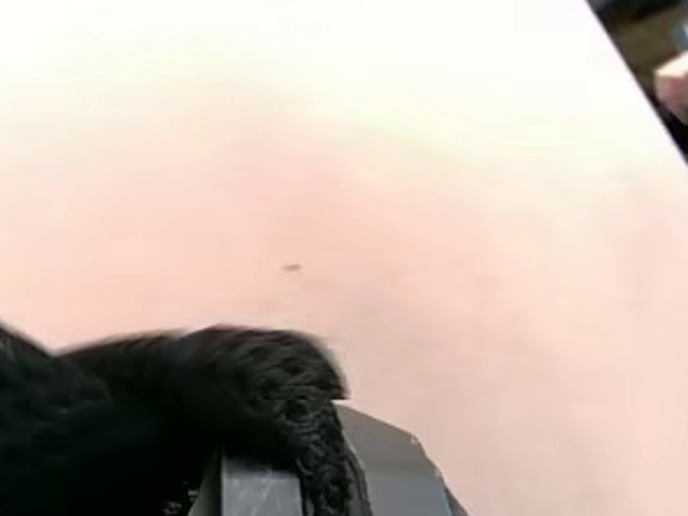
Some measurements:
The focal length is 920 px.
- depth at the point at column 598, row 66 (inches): 22.9
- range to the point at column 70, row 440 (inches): 3.3
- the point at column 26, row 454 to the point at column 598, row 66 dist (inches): 21.5
